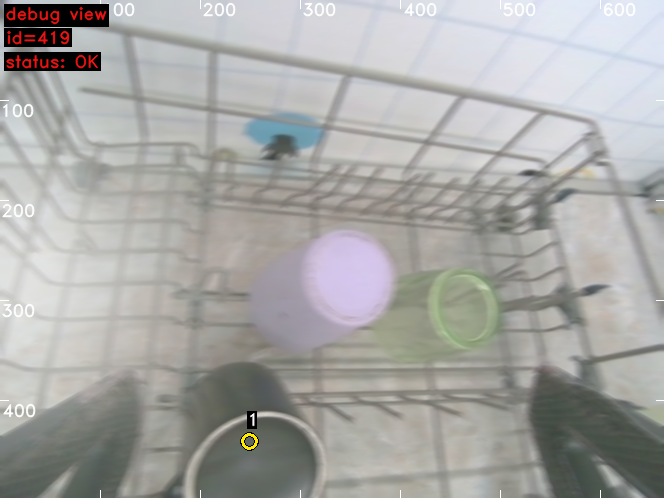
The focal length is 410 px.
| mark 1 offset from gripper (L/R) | Left 4.8 centimetres |
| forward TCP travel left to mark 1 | 8.5 centimetres |
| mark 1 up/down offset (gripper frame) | Down 12.9 centimetres |
